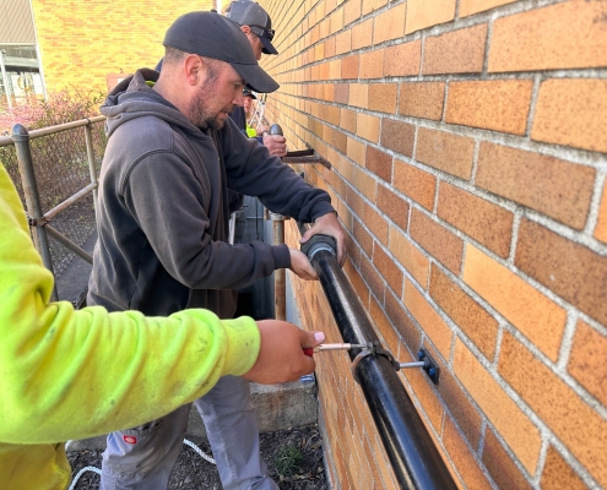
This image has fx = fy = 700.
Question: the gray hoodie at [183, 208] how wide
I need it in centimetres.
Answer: 55.6 cm

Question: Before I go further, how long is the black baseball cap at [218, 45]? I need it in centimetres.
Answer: 28.5 cm

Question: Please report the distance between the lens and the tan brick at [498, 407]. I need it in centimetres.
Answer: 105.2 cm

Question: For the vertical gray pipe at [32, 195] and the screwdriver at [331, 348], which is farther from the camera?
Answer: The vertical gray pipe

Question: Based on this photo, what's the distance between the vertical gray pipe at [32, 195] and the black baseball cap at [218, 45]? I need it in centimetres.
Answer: 129.0 cm

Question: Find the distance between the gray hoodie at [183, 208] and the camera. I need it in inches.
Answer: 59.4 in

